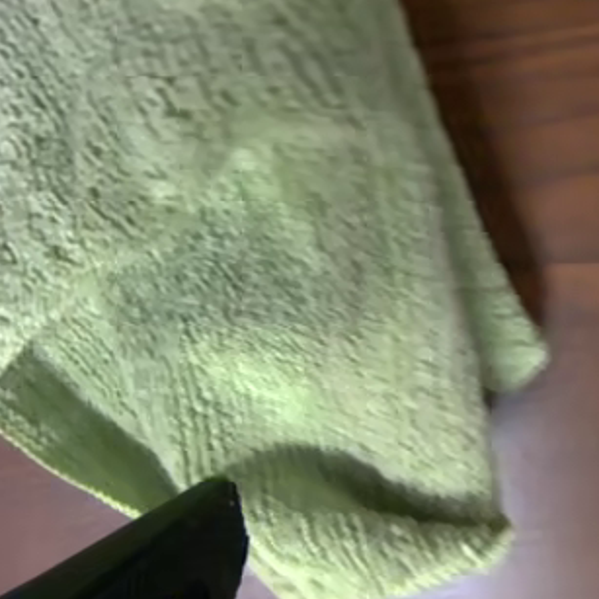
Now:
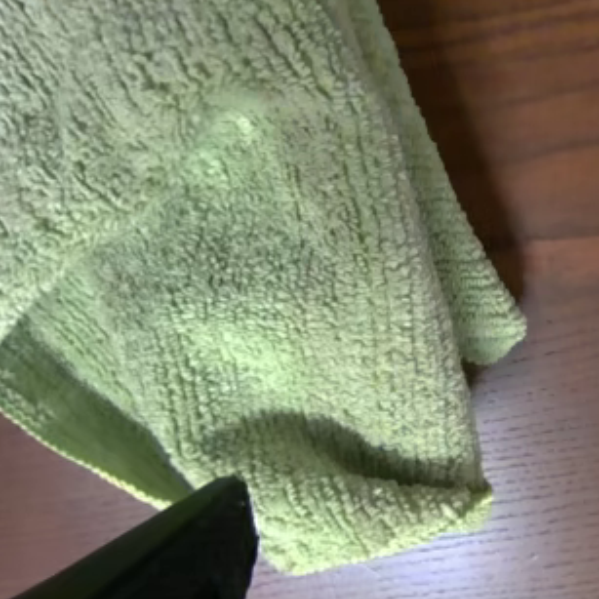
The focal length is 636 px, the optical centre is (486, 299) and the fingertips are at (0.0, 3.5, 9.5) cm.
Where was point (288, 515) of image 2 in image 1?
[301, 552]
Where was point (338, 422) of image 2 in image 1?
[355, 456]
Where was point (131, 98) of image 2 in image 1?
[150, 124]
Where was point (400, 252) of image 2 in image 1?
[426, 286]
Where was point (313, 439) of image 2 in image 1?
[328, 474]
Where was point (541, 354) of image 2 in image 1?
[561, 379]
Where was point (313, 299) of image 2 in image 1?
[333, 333]
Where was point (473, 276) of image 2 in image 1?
[494, 304]
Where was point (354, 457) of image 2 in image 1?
[369, 492]
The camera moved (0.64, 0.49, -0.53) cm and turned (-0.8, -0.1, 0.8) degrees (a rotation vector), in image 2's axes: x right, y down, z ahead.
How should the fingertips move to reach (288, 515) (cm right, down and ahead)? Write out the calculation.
Match in image 1: (301, 552)
Lens distortion: small
Corrected for the turn = (301, 552) rotated by (0.8, 0.1, -0.8) degrees = (307, 544)
Shift in y = 544 - 515 = 29 px
Pixels from centre = 544 - 299 = 245 px
Depth = (focal length * move down - pixels from centre * move ahead) / shift = (636 * 0.49 - 245 * (-0.53)) / 29 = (311.64 - (-129.85)) / 29 = 441.49 / 29 = 15.2 cm
Right of the camera = (x - centre x) * depth / focal length = (288 - 486) * 15.2 / 636 = -4.7 cm
Down from the camera = (y - centre y) * depth / focal length = (515 - 299) * 15.2 / 636 = 5.2 cm
Offset = (right, down, depth) - fingertips = (-4.7, 5.2, 15.2) - (0.0, 3.5, 9.5) = (-4.7, 1.7, 5.7) cm
Between the fingers? no
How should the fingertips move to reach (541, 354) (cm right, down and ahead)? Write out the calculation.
Match in image 1: (561, 379)
Lens distortion: small
Corrected for the turn = (561, 379) rotated by (0.8, 0.1, -0.8) degrees = (563, 369)
Shift in x = 563 - 541 = 22 px
Pixels from centre = 563 - 486 = 77 px
Depth = (focal length * move right - pixels from centre * move ahead) / shift = (636 * 0.64 - 77 * (-0.53)) / 22 = (407.04 - (-40.81)) / 22 = 447.85 / 22 = 20.4 cm
Right of the camera = (x - centre x) * depth / focal length = (541 - 486) * 20.4 / 636 = 1.8 cm
Down from the camera = (y - centre y) * depth / focal length = (354 - 299) * 20.4 / 636 = 1.8 cm
Offset = (right, down, depth) - fingertips = (1.8, 1.8, 20.4) - (0.0, 3.5, 9.5) = (1.8, -1.7, 10.9) cm
Between the fingers? no
